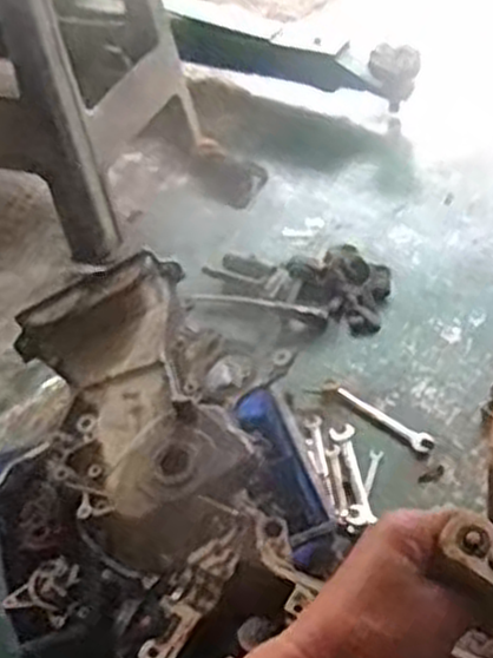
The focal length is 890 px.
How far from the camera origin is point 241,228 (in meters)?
1.748

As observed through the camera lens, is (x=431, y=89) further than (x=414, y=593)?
Yes

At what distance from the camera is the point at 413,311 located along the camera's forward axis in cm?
147.9

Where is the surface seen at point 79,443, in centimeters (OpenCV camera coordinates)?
(-21.2, 15.1, 119.4)

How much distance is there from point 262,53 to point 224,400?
102.1cm

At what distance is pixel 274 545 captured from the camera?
611 millimetres

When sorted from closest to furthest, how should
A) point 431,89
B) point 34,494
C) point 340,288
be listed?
point 34,494 < point 340,288 < point 431,89

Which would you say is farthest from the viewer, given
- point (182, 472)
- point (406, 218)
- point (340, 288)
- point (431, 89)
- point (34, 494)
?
point (431, 89)

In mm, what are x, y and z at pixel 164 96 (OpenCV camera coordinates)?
(-146, -437, 1791)

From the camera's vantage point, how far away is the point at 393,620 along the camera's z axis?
14.69 inches

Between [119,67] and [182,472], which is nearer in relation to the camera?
[182,472]

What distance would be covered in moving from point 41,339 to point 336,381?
44.5 centimetres

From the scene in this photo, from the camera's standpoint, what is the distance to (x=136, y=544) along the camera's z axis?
109.2cm

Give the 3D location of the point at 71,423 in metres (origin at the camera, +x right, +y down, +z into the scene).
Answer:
(-0.226, 0.128, 1.219)

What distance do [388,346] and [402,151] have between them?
614mm

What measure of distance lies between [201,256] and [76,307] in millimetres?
475

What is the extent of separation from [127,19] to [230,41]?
10.17 inches

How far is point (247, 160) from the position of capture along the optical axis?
1.864 meters

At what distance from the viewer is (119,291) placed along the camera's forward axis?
1.302 metres

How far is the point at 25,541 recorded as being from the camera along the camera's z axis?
120.5cm

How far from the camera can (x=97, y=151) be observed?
1.634 m

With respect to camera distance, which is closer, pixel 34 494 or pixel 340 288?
pixel 34 494
